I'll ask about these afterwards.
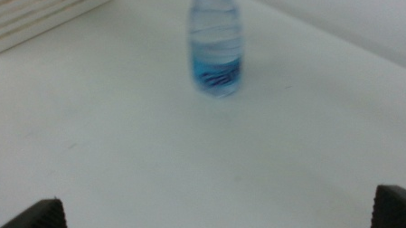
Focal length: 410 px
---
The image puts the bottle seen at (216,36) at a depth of 46.7 centimeters.
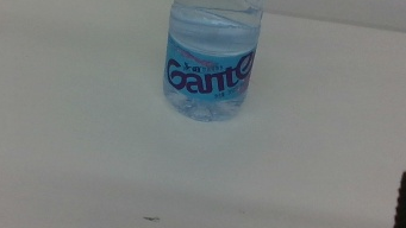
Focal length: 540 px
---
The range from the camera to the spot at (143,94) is 41.9 centimeters.
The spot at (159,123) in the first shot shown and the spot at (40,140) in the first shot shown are 14.1 centimeters apart.
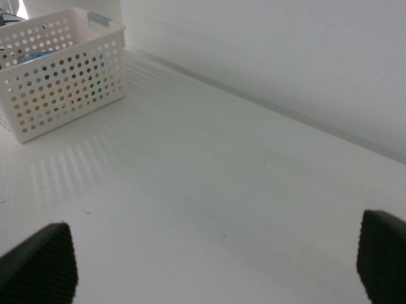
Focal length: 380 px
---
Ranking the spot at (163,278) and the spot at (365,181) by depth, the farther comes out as the spot at (365,181).
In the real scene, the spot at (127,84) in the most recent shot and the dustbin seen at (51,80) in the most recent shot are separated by 21.8 centimeters, point to point.
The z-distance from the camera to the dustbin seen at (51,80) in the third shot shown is 63.4 centimeters.
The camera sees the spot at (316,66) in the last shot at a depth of 69.0 centimeters.
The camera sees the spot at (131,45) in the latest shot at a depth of 102.0 centimeters.
